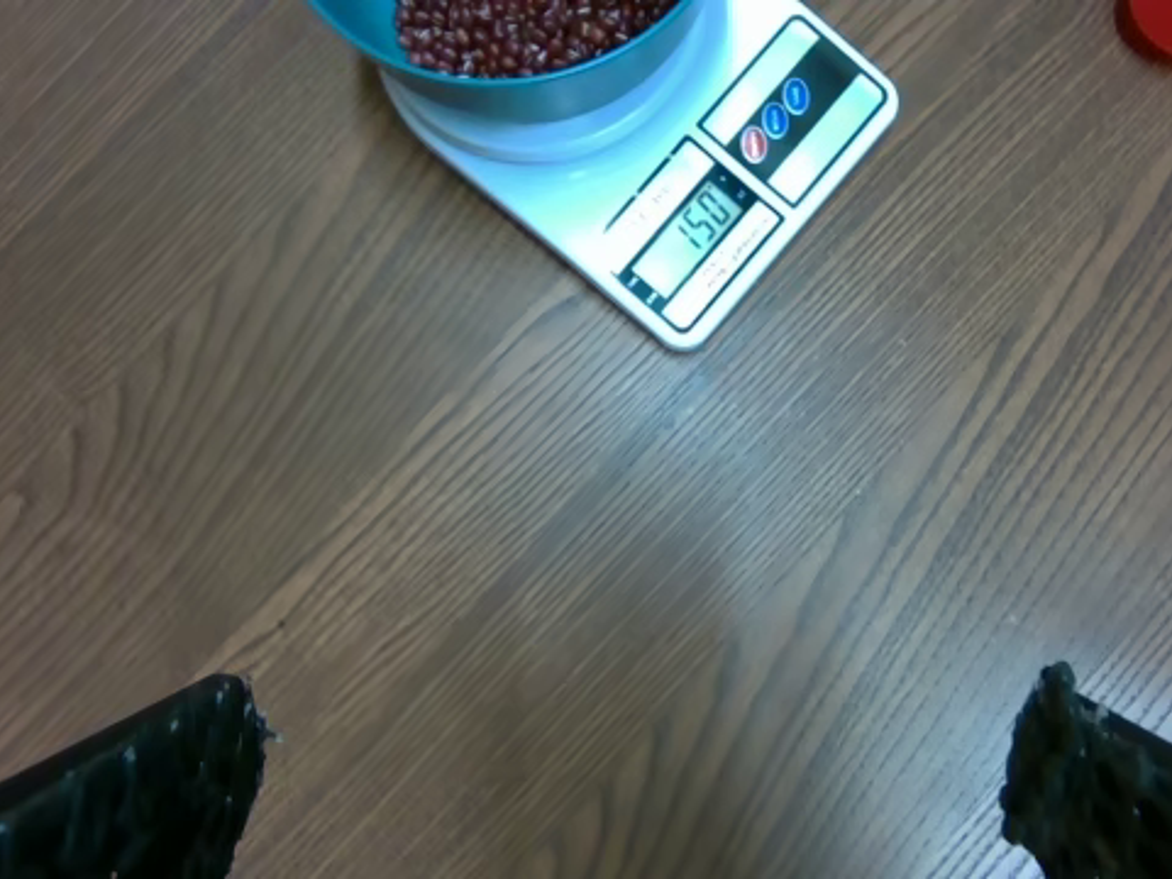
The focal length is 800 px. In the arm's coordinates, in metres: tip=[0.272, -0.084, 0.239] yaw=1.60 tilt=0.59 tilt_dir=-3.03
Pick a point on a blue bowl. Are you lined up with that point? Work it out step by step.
Blue bowl: at (555, 96)
Where the gripper would land: (675, 594)
Error right in the picture ≈ -0.044 m
Error up in the picture ≈ 0.180 m
Picture right, in the arm's axes = (cos(yaw), sin(yaw)) = (cos(1.60), sin(1.60)) = (-0.029, 1.000)
Picture up, in the arm's axes = (-sin(yaw), cos(yaw)) = (-1.000, -0.029)
Move = error right × picture right + error up × picture up = -0.044 × (-0.029, 1.000) + 0.180 × (-1.000, -0.029) = (-0.179, -0.049) m
Target = tip + move = (0.272, -0.084) + (-0.179, -0.049) = (0.093, -0.133) m
Length of the move = √((-0.179)² + (-0.049)²) = 0.186 m
Lined up (within 0.02 m)? 0.186 ≥ 0.02, so no
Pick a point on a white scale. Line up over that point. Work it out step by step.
White scale: at (670, 186)
Where the gripper would land: (675, 594)
Error right in the picture ≈ -0.004 m
Error up in the picture ≈ 0.172 m
Picture right, in the arm's axes = (cos(yaw), sin(yaw)) = (cos(1.60), sin(1.60)) = (-0.029, 1.000)
Picture up, in the arm's axes = (-sin(yaw), cos(yaw)) = (-1.000, -0.029)
Move = error right × picture right + error up × picture up = -0.004 × (-0.029, 1.000) + 0.172 × (-1.000, -0.029) = (-0.172, -0.009) m
Target = tip + move = (0.272, -0.084) + (-0.172, -0.009) = (0.100, -0.093) m
Length of the move = √((-0.172)² + (-0.009)²) = 0.172 m
Lined up already (within 0.02 m)? 0.172 ≥ 0.02, so no
